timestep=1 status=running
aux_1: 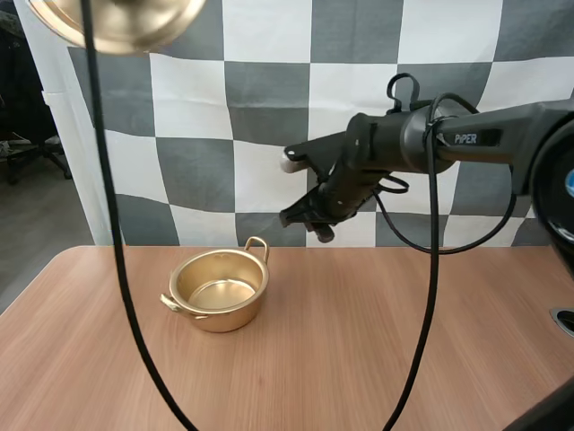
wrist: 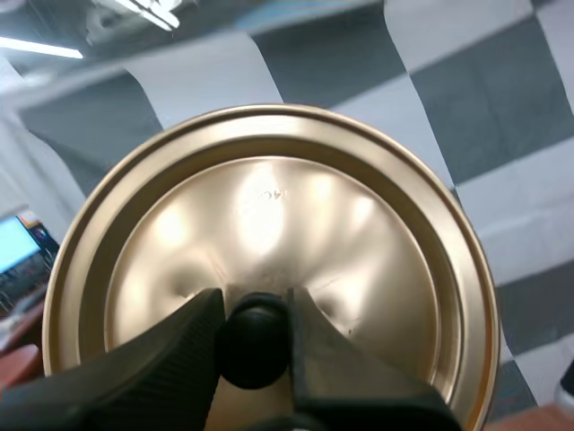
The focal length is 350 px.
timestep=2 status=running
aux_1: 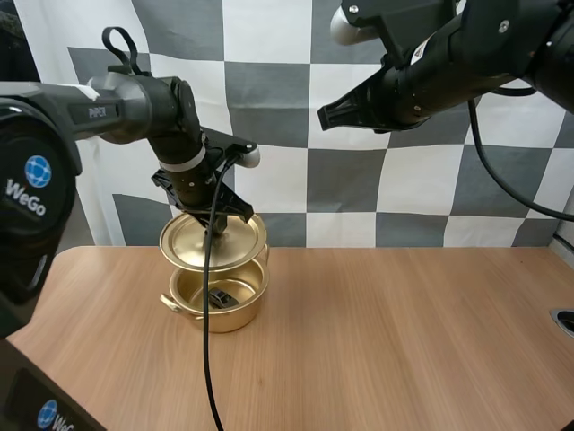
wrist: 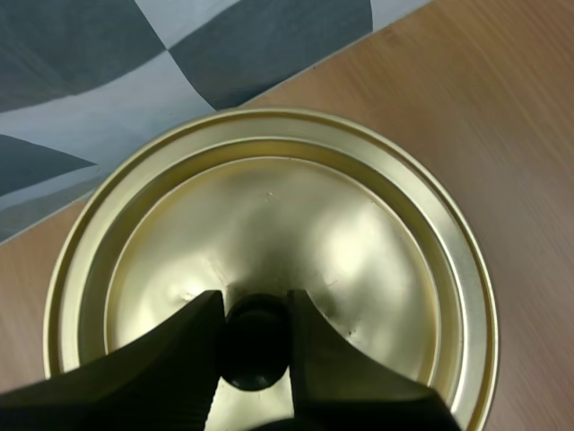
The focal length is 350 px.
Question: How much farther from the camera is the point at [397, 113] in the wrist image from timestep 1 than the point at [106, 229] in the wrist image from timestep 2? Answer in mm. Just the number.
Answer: 304

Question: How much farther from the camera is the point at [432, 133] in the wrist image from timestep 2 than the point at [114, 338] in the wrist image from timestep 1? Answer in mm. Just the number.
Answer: 139

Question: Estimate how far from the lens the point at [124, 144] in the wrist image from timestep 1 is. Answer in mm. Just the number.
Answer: 453

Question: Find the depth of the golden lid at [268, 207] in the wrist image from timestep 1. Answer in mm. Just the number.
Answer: 143

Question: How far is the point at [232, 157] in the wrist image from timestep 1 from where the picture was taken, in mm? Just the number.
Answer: 146

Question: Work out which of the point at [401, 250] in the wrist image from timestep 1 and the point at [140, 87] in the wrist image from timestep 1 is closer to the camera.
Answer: point at [401, 250] in the wrist image from timestep 1

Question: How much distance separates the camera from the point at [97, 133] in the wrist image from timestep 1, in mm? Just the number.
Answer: 449

